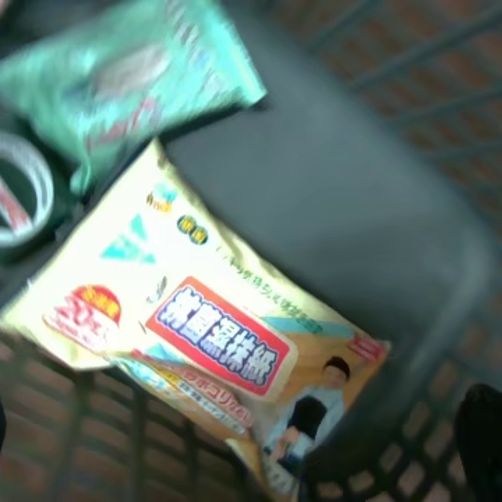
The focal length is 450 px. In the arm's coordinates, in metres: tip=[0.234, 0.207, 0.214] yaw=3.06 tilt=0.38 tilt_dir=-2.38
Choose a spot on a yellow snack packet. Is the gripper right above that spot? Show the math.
Yellow snack packet: pixel (204, 328)
Where the gripper would land: (156, 263)
Offset right in the picture ≈ 0.027 m
Offset up in the picture ≈ -0.040 m
Picture right, in the arm's axes = (cos(yaw), sin(yaw)) = (cos(3.06), sin(3.06)) = (-0.997, 0.082)
Picture up, in the arm's axes = (-sin(yaw), cos(yaw)) = (-0.082, -0.997)
Move = offset right * picture right + offset up * picture up = 0.027 * (-0.997, 0.082) + (-0.040) * (-0.082, -0.997) = (-0.024, 0.042) m
Target = tip + move = (0.234, 0.207) + (-0.024, 0.042) = (0.210, 0.249) m
Distance to move = sqrt((-0.024)^2 + 0.042^2) = 0.048 m
Lined up (within 0.02 m)? 0.048 >= 0.02, so no
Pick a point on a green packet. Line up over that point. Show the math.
Green packet: pixel (134, 67)
Where the gripper would land: (156, 263)
Offset right in the picture ≈ -0.009 m
Offset up in the picture ≈ 0.105 m
Picture right, in the arm's axes = (cos(yaw), sin(yaw)) = (cos(3.06), sin(3.06)) = (-0.997, 0.082)
Picture up, in the arm's axes = (-sin(yaw), cos(yaw)) = (-0.082, -0.997)
Move = offset right * picture right + offset up * picture up = -0.009 * (-0.997, 0.082) + 0.105 * (-0.082, -0.997) = (0.000, -0.105) m
Target = tip + move = (0.234, 0.207) + (0.000, -0.105) = (0.234, 0.102) m
Distance to move = sqrt(0.000^2 + (-0.105)^2) = 0.105 m
Lined up before moving (within 0.02 m)? 0.105 >= 0.02, so no
